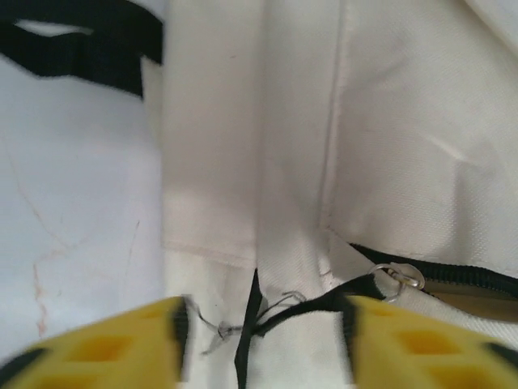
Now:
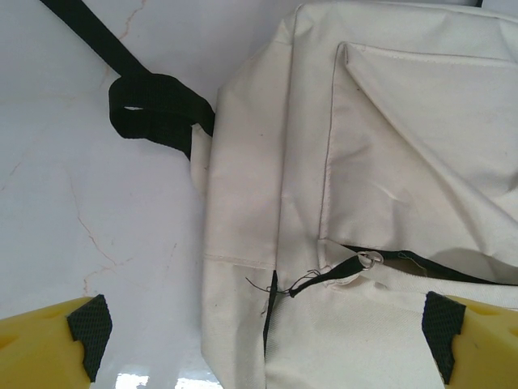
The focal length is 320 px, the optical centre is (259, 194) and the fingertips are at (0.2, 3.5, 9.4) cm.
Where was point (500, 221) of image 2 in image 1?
out of view
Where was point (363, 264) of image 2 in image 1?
[381, 291]
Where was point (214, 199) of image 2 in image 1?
[169, 164]
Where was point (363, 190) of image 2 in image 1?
[397, 145]
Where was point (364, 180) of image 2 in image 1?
[399, 126]
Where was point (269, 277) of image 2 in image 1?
[249, 280]
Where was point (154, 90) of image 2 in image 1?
out of view
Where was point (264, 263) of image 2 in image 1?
[241, 258]
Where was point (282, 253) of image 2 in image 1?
[264, 248]
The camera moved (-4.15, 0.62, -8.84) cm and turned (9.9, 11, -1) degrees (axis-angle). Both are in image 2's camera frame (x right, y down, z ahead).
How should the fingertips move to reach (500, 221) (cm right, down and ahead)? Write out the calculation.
In image 1: out of view, so can't triangulate
Estimated depth ≈ 21.2 cm
Right of the camera ≈ 16.3 cm
Down from the camera ≈ 1.9 cm
From the fingertips = (right, down, depth) - fingertips = (16.3, 1.9, 21.2) - (0.2, 3.5, 9.4) = (16.1, -1.6, 11.8) cm
Between the fingers? no
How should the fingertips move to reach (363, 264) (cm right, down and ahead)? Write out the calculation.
In image 1: (381, 291)
Lens distortion: small
With the camera's turn undone = (381, 291) rotated by (-9.9, -11, 1) degrees = (318, 350)
Shift in y = 350 - 264 = 86 px
Pixels from centre = 350 - 194 = 156 px
Depth = (focal length · move down - pixels from centre · move ahead) / shift = (320 · 0.62 - 156 · (-8.84)) / 86 = (198.4 - (-1379.04)) / 86 = 1577.44 / 86 = 18.3 cm
Right of the camera = (x - centre x) · depth / focal length = (363 - 259) · 18.3 / 320 = 5.9 cm
Down from the camera = (y - centre y) · depth / focal length = (264 - 194) · 18.3 / 320 = 4.0 cm
From the fingertips = (right, down, depth) - fingertips = (5.9, 4.0, 18.3) - (0.2, 3.5, 9.4) = (5.7, 0.5, 8.9) cm
Between the fingers? no
